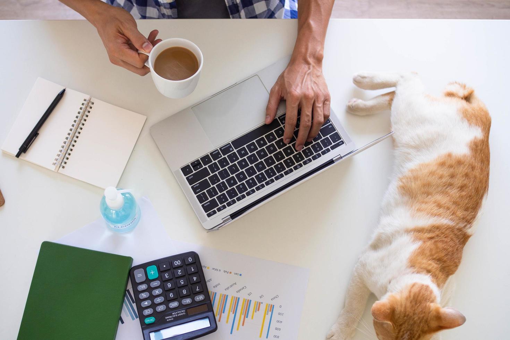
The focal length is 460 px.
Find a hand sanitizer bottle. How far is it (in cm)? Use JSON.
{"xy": [120, 210], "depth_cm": 74.7}
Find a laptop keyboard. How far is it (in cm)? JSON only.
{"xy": [252, 163], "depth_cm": 79.2}
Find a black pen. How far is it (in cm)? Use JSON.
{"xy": [39, 125], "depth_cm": 79.1}
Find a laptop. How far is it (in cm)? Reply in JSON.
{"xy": [242, 149], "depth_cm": 79.7}
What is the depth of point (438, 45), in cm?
89.0
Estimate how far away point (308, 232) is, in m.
0.81
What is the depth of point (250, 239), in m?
0.80
